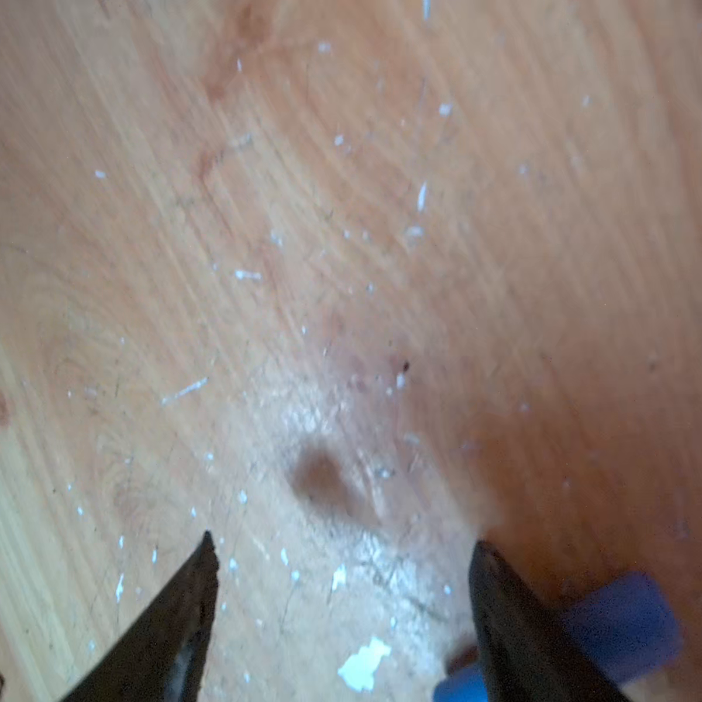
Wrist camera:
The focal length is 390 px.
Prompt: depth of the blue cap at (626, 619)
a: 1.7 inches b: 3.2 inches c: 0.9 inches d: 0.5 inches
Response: b

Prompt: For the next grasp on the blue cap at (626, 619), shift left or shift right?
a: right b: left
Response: a

